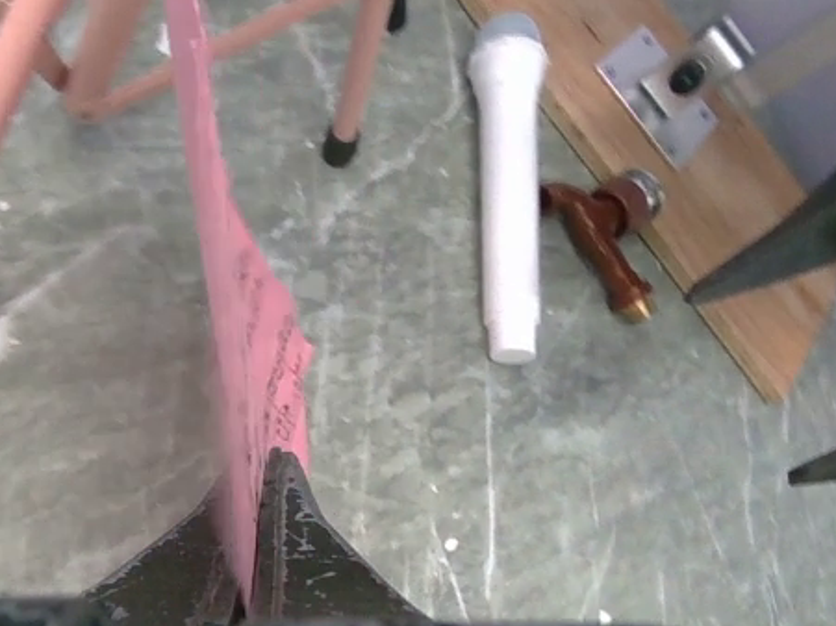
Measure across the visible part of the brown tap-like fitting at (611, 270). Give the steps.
True span: about 8.5 cm
Endpoints: (599, 187), (619, 315)
Apparent span = sqrt((619 - 599)^2 + (315 - 187)^2) = 130 px
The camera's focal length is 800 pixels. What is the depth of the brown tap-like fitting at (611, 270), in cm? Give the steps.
Depth = focal length * true span / apparent span = 800 * 8.5 / 130 = 52.3 cm
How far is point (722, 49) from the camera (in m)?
0.556
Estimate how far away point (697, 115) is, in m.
0.626
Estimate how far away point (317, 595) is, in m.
0.081
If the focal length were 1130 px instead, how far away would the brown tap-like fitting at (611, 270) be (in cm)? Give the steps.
Depth = focal length * true span / apparent span = 1130 * 8.5 / 130 = 73.9 cm
